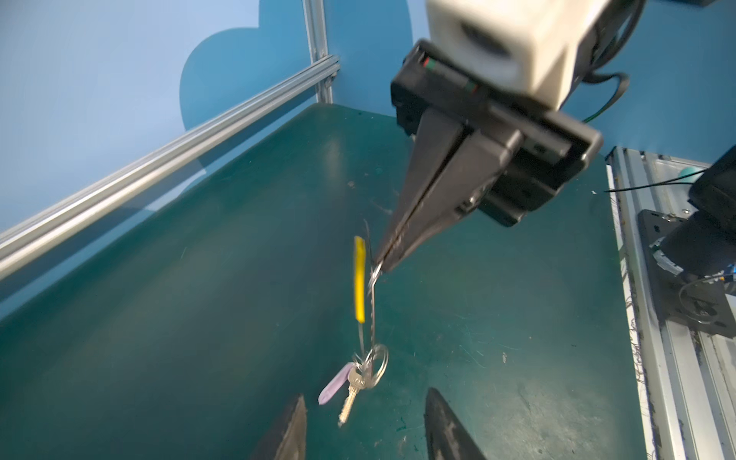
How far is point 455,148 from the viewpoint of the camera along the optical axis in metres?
0.127

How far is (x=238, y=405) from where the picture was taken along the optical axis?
0.257m

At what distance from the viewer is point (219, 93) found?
0.491m

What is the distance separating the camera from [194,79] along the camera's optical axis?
44.7 cm

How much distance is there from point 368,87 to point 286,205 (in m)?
0.406

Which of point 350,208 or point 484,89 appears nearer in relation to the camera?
point 484,89

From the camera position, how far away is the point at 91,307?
0.328m

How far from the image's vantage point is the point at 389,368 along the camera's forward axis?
0.276 m

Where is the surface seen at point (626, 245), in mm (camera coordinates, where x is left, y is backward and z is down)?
(-384, -375, -4)

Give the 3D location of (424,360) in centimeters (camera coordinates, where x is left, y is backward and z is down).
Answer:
(-6.7, -28.1, 11.3)

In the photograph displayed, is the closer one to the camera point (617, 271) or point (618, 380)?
point (618, 380)

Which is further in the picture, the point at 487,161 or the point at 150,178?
the point at 150,178

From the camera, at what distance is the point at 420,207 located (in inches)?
5.03

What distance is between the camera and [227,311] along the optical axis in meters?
0.320

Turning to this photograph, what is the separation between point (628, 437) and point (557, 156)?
0.283 m

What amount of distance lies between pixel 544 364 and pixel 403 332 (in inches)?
5.99

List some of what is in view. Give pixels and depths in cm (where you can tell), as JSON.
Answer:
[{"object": "key ring", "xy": [381, 366]}, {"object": "pale oval fob", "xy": [336, 384], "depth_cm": 26.7}]
